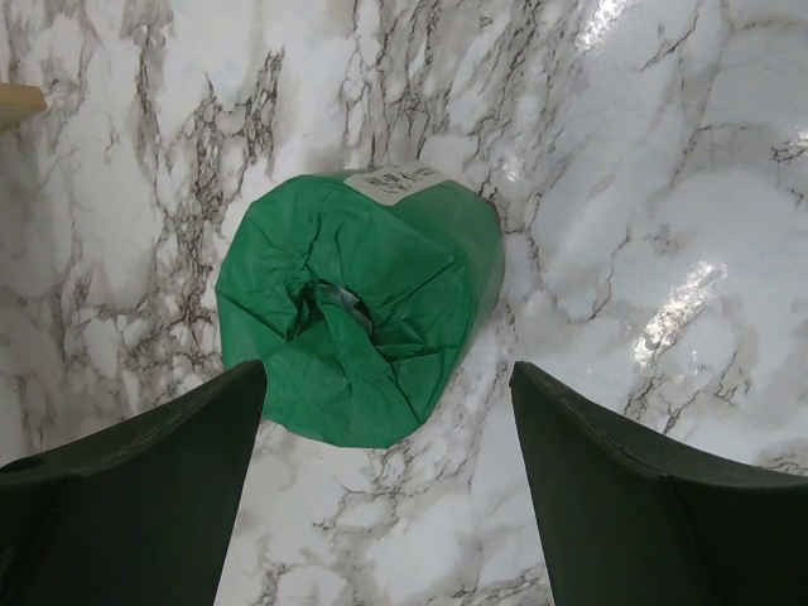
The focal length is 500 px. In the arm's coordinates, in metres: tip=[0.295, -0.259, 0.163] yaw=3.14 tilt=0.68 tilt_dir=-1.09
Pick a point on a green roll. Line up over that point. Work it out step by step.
Green roll: pixel (360, 278)
Going straight down, the gripper lands at: (423, 335)
Offset right in the image ≈ -0.024 m
Offset up in the image ≈ 0.019 m
Image right, in the arm's axes = (cos(yaw), sin(yaw)) = (cos(3.14), sin(3.14)) = (-1.000, 0.002)
Image up, in the arm's axes = (-sin(yaw), cos(yaw)) = (-0.002, -1.000)
Move = offset right × image right + offset up × image up = -0.024 × (-1.000, 0.002) + 0.019 × (-0.002, -1.000) = (0.024, -0.019) m
Target = tip + move = (0.295, -0.259) + (0.024, -0.019) = (0.319, -0.278) m
Length of the move = √(0.024² + (-0.019)²) = 0.031 m
Lined up before the move (within 0.02 m)? 0.031 ≥ 0.02, so no
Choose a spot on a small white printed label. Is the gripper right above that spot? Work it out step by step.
Small white printed label: pixel (392, 183)
Going straight down, the gripper lands at: (423, 335)
Offset right in the image ≈ -0.021 m
Offset up in the image ≈ 0.053 m
Image right, in the arm's axes = (cos(yaw), sin(yaw)) = (cos(3.14), sin(3.14)) = (-1.000, 0.002)
Image up, in the arm's axes = (-sin(yaw), cos(yaw)) = (-0.002, -1.000)
Move = offset right × image right + offset up × image up = -0.021 × (-1.000, 0.002) + 0.053 × (-0.002, -1.000) = (0.021, -0.053) m
Target = tip + move = (0.295, -0.259) + (0.021, -0.053) = (0.316, -0.312) m
Length of the move = √(0.021² + (-0.053)²) = 0.057 m
Lined up (within 0.02 m)? 0.057 ≥ 0.02, so no
